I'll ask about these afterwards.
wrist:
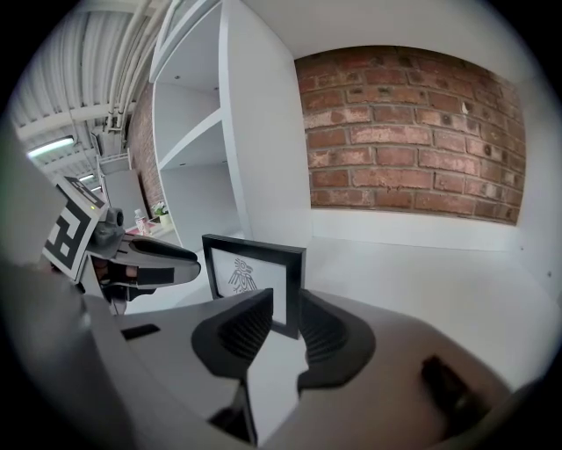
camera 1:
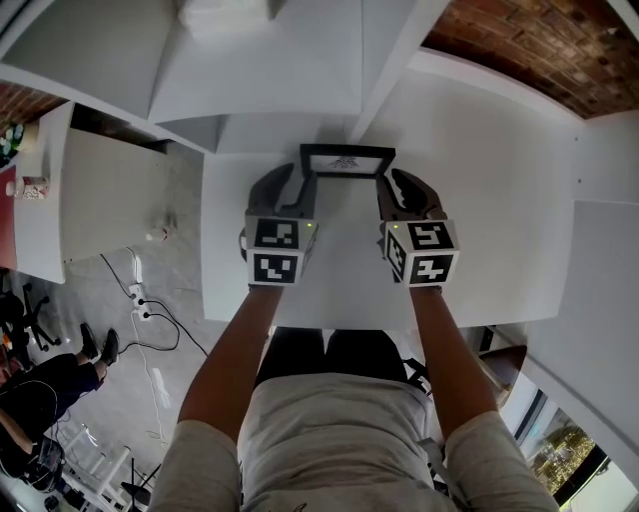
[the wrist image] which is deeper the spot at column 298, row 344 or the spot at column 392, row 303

The spot at column 392, row 303, I'd say.

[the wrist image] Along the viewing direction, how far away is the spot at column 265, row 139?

That's 15.6 centimeters.

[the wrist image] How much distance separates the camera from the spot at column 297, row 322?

The spot at column 297, row 322 sits about 13.5 centimeters away.

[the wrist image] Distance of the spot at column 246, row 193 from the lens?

Maybe 13.6 centimeters.

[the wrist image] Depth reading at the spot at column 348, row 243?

Estimated at 31.8 centimeters.

